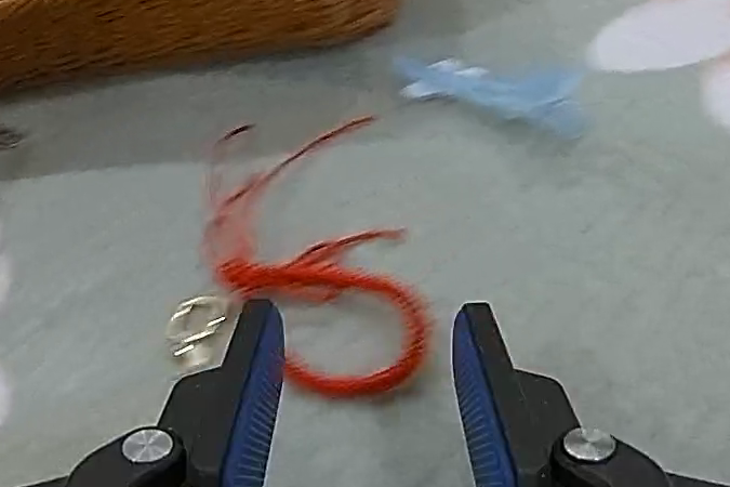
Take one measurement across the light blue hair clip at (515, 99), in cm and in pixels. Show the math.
True size ≈ 6.2 cm
Opposite edges: (401, 90), (580, 105)
Apparent size = sqrt((580 - 401)^2 + (105 - 90)^2) = 180 px
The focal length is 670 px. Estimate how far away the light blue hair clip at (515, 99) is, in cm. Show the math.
Distance from the camera = focal length * true size / apparent size = 670 * 6.2 / 180 = 23.1 cm
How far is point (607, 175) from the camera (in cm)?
18.0
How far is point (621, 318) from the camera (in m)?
0.145
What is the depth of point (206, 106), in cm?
25.5
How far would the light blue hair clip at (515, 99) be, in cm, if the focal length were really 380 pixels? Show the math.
Distance from the camera = focal length * true size / apparent size = 380 * 6.2 / 180 = 13.1 cm
